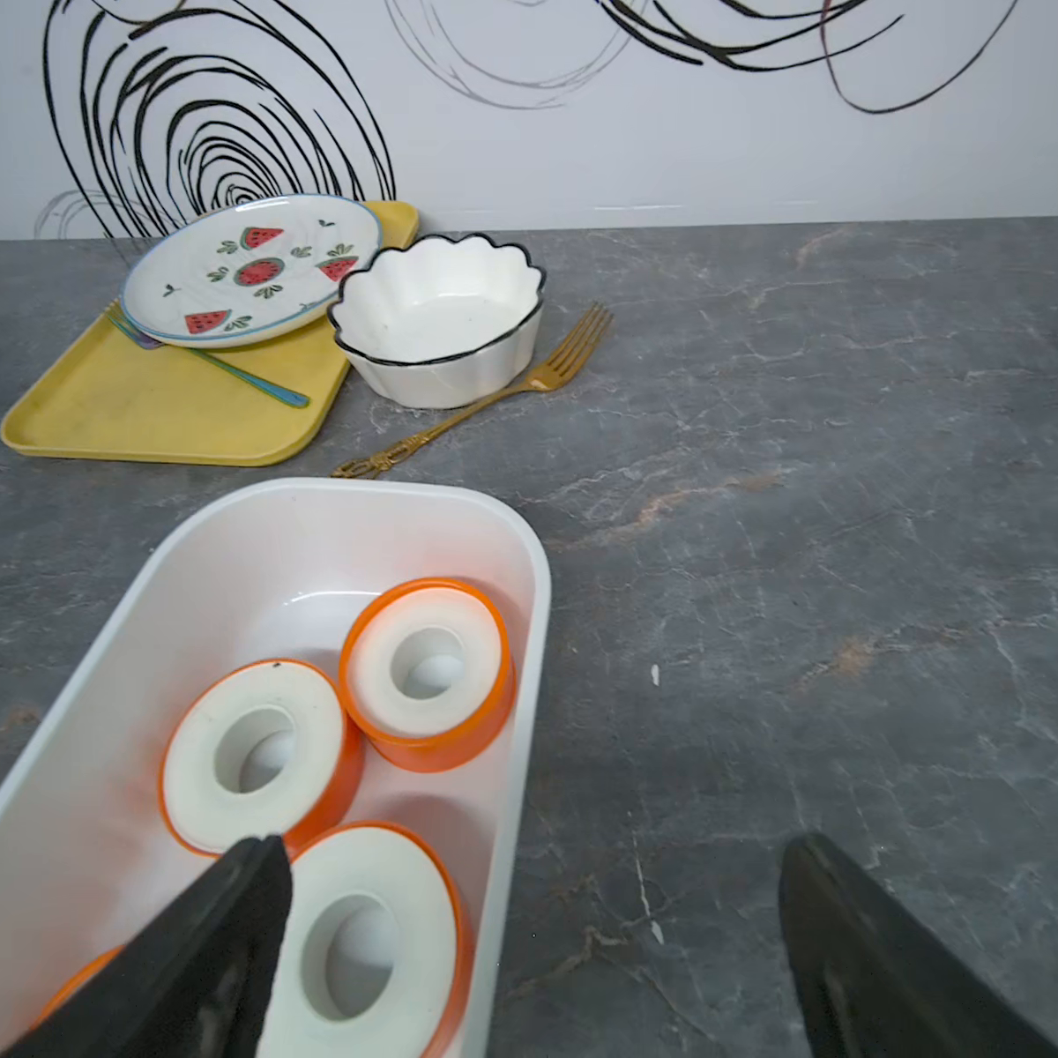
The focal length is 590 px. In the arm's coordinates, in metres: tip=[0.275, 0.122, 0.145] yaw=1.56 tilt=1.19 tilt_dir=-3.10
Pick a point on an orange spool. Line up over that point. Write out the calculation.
Orange spool: pixel (440, 751)
Going straight down, the gripper lands at: (585, 979)
Error right in the picture ≈ -0.051 m
Error up in the picture ≈ 0.064 m
Picture right, in the arm's axes = (cos(yaw), sin(yaw)) = (cos(1.56), sin(1.56)) = (0.011, 1.000)
Picture up, in the arm's axes = (-sin(yaw), cos(yaw)) = (-1.000, 0.011)
Move = error right · picture right + error up · picture up = -0.051 · (0.011, 1.000) + 0.064 · (-1.000, 0.011) = (-0.065, -0.050) m
Target = tip + move = (0.275, 0.122) + (-0.065, -0.050) = (0.210, 0.072) m
Distance to move = √((-0.065)² + (-0.050)²) = 0.082 m
Lined up to begin with (within 0.02 m)? 0.082 ≥ 0.02, so no
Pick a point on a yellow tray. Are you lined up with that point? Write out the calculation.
Yellow tray: pixel (122, 402)
Going straight down, the gripper lands at: (585, 979)
Error right in the picture ≈ -0.305 m
Error up in the picture ≈ 0.304 m
Picture right, in the arm's axes = (cos(yaw), sin(yaw)) = (cos(1.56), sin(1.56)) = (0.011, 1.000)
Picture up, in the arm's axes = (-sin(yaw), cos(yaw)) = (-1.000, 0.011)
Move = error right · picture right + error up · picture up = -0.305 · (0.011, 1.000) + 0.304 · (-1.000, 0.011) = (-0.307, -0.302) m
Target = tip + move = (0.275, 0.122) + (-0.307, -0.302) = (-0.032, -0.180) m
Distance to move = √((-0.307)² + (-0.302)²) = 0.431 m
Lined up (within 0.02 m)? 0.431 ≥ 0.02, so no
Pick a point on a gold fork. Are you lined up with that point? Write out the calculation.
Gold fork: pixel (558, 368)
Going straight down, the gripper lands at: (585, 979)
Error right in the picture ≈ -0.002 m
Error up in the picture ≈ 0.305 m
Picture right, in the arm's axes = (cos(yaw), sin(yaw)) = (cos(1.56), sin(1.56)) = (0.011, 1.000)
Picture up, in the arm's axes = (-sin(yaw), cos(yaw)) = (-1.000, 0.011)
Move = error right · picture right + error up · picture up = -0.002 · (0.011, 1.000) + 0.305 · (-1.000, 0.011) = (-0.305, 0.001) m
Target = tip + move = (0.275, 0.122) + (-0.305, 0.001) = (-0.030, 0.123) m
Distance to move = √((-0.305)² + 0.001²) = 0.305 m
Lined up (within 0.02 m)? 0.305 ≥ 0.02, so no
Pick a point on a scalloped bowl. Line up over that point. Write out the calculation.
Scalloped bowl: pixel (435, 314)
Going straight down, the gripper lands at: (585, 979)
Error right in the picture ≈ -0.089 m
Error up in the picture ≈ 0.363 m
Picture right, in the arm's axes = (cos(yaw), sin(yaw)) = (cos(1.56), sin(1.56)) = (0.011, 1.000)
Picture up, in the arm's axes = (-sin(yaw), cos(yaw)) = (-1.000, 0.011)
Move = error right · picture right + error up · picture up = -0.089 · (0.011, 1.000) + 0.363 · (-1.000, 0.011) = (-0.364, -0.085) m
Target = tip + move = (0.275, 0.122) + (-0.364, -0.085) = (-0.089, 0.037) m
Distance to move = √((-0.364)² + (-0.085)²) = 0.374 m
Lined up to begin with (within 0.02 m)? 0.374 ≥ 0.02, so no
